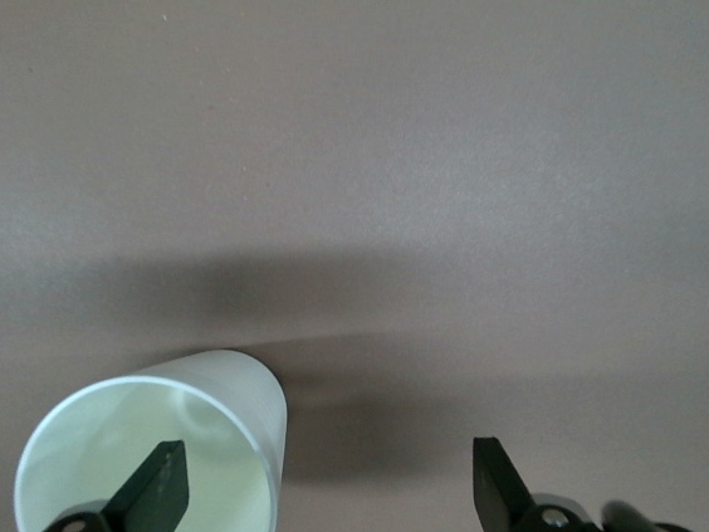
How far apart are point 231,233 and point 412,250 in real space, point to point (millimeters)?
80 millimetres
I want to know how far point 262,434 is from the camera. [millimeters]
148 millimetres
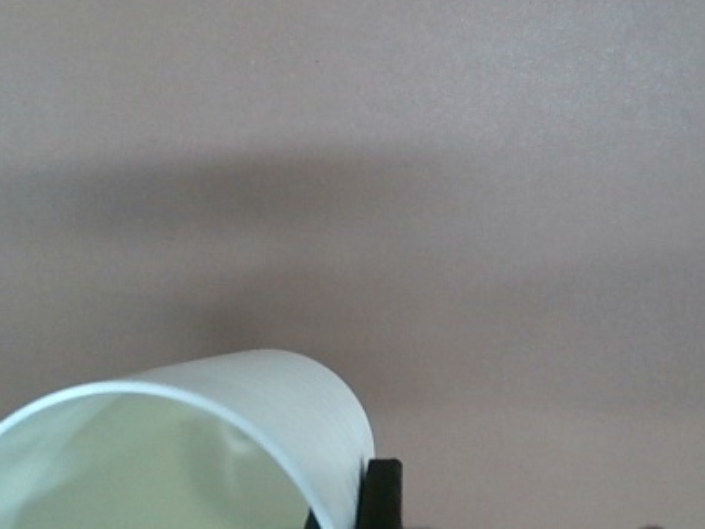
How far apart are point 396,130 and point 282,107 in real space, point to point (millimeters)?
48 millimetres
I want to know how far point 594,489 is from the camera. [millimeters]
313 millimetres
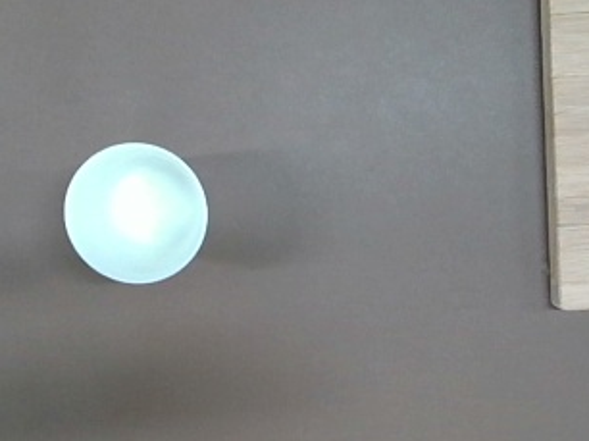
How far apart are point 18,351 and point 47,166 in real space, point to point (millimeters)?
123 millimetres
I want to know how far point 472,210 is from the camera. [millimeters]
486 millimetres
